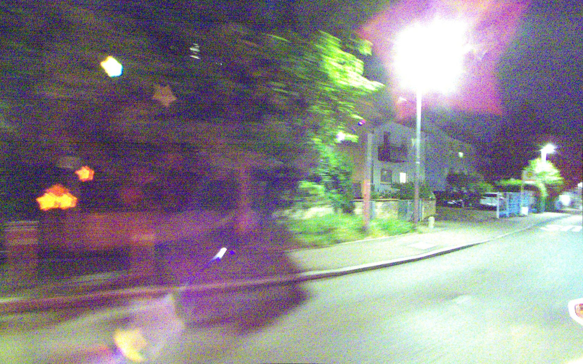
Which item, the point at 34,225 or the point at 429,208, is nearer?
the point at 34,225

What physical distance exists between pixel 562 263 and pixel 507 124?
131ft

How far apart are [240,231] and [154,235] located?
237 centimetres

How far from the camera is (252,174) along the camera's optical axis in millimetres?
9586

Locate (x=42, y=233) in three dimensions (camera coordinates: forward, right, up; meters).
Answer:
(8.78, -7.37, -1.40)

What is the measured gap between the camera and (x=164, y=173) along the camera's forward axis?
24.9ft

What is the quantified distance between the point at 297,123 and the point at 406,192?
478 inches

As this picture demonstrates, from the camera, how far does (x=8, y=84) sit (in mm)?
6871

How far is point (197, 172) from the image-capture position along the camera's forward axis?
25.1ft

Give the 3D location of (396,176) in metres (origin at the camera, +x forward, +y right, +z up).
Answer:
(26.11, 8.93, 0.67)

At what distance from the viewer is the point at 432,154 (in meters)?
34.3

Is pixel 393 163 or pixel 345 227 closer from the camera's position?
pixel 345 227

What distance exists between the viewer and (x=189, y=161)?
783 cm

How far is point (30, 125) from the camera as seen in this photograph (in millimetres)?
6561

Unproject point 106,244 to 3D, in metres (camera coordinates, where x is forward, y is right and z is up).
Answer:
(8.04, -5.04, -1.57)

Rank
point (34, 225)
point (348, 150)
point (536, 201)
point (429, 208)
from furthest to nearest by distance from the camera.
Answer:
1. point (536, 201)
2. point (348, 150)
3. point (429, 208)
4. point (34, 225)

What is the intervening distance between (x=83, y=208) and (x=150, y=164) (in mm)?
2572

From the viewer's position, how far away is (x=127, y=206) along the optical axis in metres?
8.33

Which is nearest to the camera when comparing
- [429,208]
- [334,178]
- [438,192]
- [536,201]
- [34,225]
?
[34,225]

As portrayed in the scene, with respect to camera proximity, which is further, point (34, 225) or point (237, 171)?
point (34, 225)

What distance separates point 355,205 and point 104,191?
31.1 feet

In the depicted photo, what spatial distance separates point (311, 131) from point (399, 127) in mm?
18146

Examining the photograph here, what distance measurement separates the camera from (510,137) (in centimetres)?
3894
